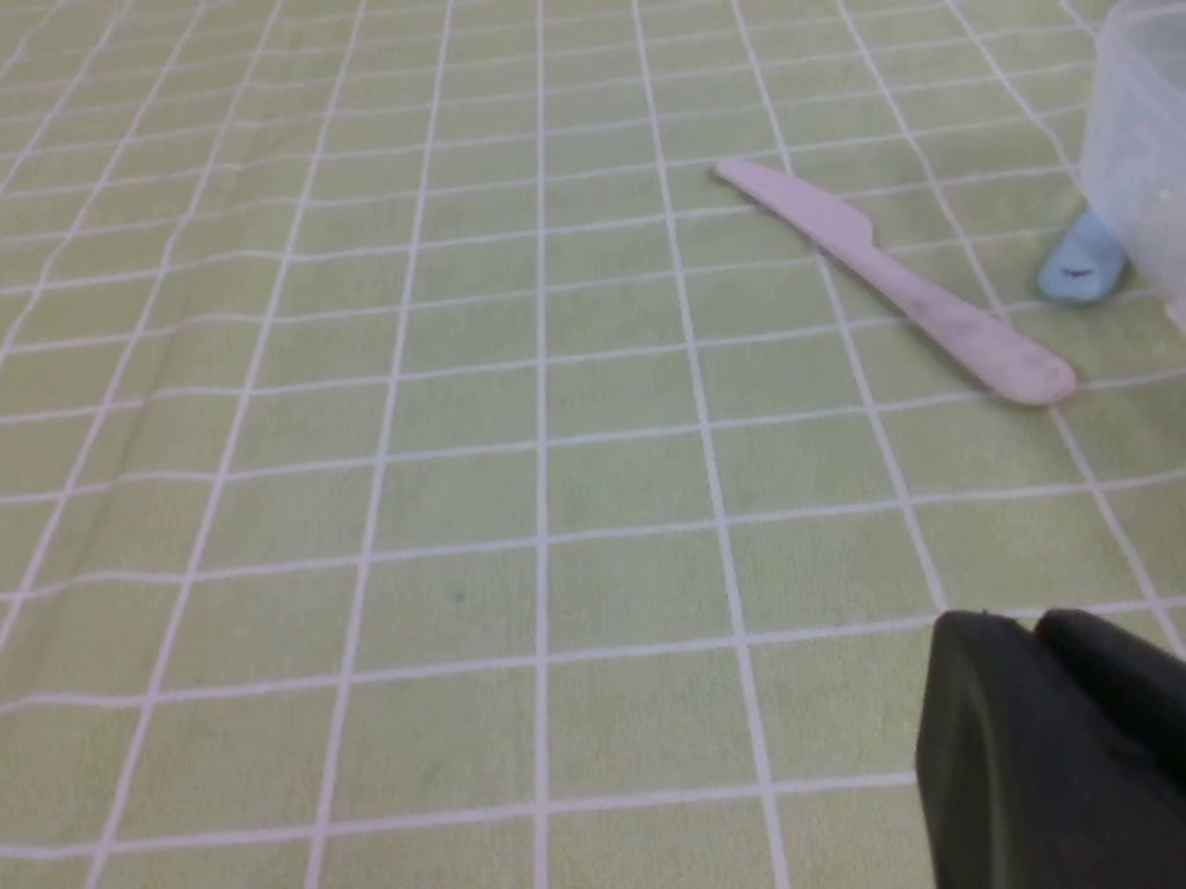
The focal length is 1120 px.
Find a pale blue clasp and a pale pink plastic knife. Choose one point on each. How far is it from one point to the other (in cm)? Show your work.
Pale blue clasp: pixel (1079, 260), depth ~ 35.5 cm
Pale pink plastic knife: pixel (890, 278), depth ~ 37.1 cm
Difference across the image ~ 5.5 cm
Depth difference = 37.1 - 35.5 = 1.6 cm
Total distance = sqrt(difference across the image**2 + depth difference**2) = sqrt(5.5**2 + 1.6**2) = 5.7 cm
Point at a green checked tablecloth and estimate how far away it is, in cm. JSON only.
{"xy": [466, 465], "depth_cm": 33.3}
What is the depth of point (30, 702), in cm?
28.5
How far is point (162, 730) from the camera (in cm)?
27.4
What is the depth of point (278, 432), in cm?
35.5
